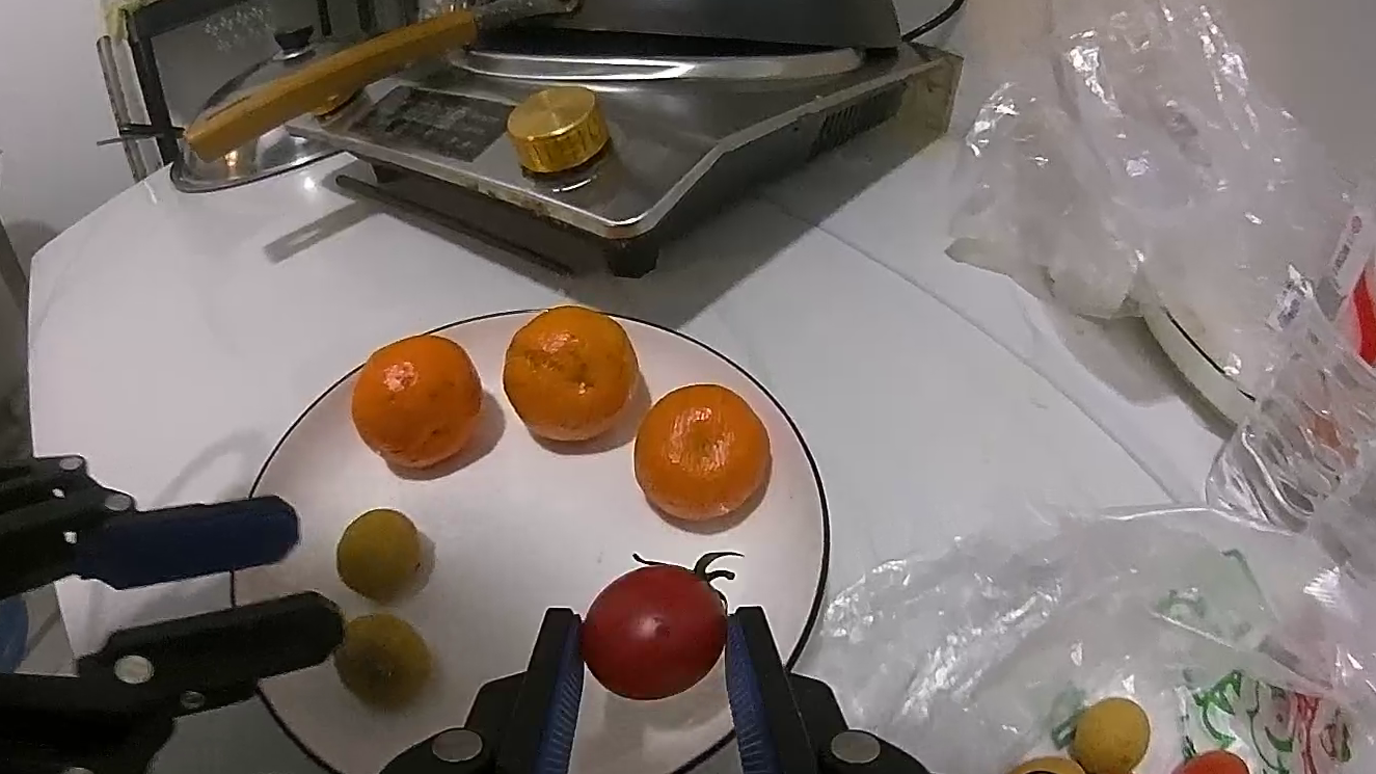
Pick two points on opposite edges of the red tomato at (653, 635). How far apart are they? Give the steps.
Real size ≈ 2.7 cm
Edge pixels: (646, 700), (662, 563)
Size in the image = sqrt((662 - 646)^2 + (700 - 563)^2) = 138 px
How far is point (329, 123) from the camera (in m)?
0.325
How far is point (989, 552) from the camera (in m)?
0.196
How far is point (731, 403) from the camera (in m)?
0.188
